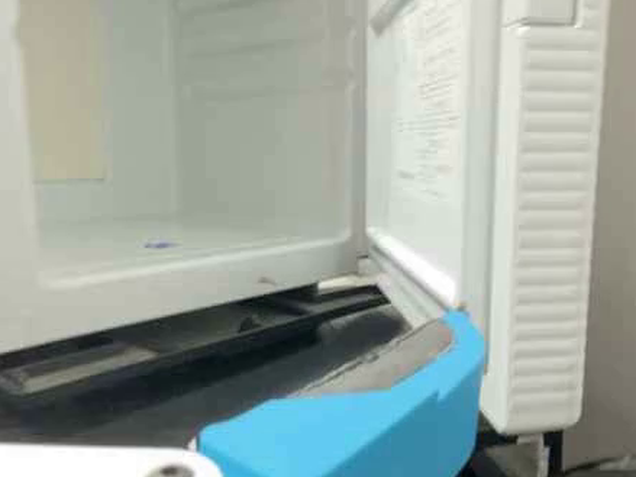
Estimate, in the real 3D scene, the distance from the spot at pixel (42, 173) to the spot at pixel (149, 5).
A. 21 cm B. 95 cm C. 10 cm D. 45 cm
A
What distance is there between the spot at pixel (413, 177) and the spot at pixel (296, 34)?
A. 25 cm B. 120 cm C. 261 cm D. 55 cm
A
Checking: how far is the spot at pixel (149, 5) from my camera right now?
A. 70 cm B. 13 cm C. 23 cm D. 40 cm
A
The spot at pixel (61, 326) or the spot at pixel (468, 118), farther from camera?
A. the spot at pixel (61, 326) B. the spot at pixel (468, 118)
A
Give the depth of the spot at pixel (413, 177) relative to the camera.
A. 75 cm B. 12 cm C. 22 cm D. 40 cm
D
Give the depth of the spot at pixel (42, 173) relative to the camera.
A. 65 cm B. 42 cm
A
